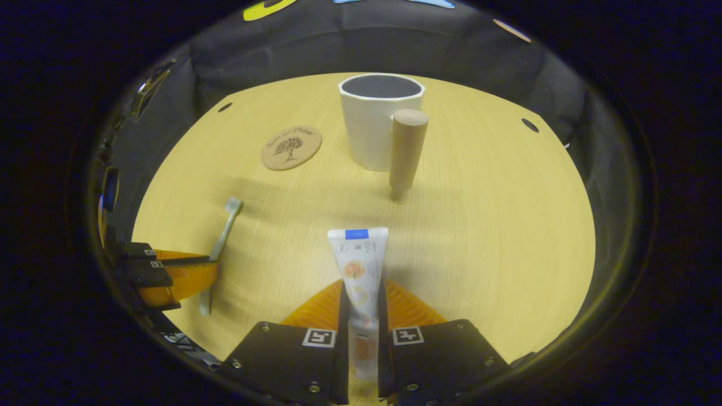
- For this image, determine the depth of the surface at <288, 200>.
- 6.8 in
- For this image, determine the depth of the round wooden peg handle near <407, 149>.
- 4.1 in
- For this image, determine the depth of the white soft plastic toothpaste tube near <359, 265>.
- 4.4 in
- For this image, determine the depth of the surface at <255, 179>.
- 7.4 in
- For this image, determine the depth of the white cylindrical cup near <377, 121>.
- 4.7 in
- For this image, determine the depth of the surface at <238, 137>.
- 9.2 in
